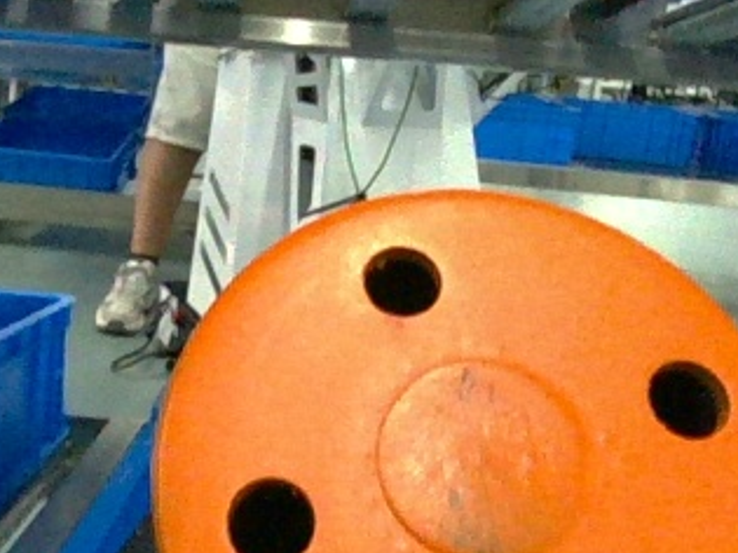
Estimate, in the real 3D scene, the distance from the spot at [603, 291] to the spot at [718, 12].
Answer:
87.2 cm
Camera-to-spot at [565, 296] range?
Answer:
6.8 cm
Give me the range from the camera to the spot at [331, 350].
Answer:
6.7 cm
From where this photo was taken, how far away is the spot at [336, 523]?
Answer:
6.5 cm
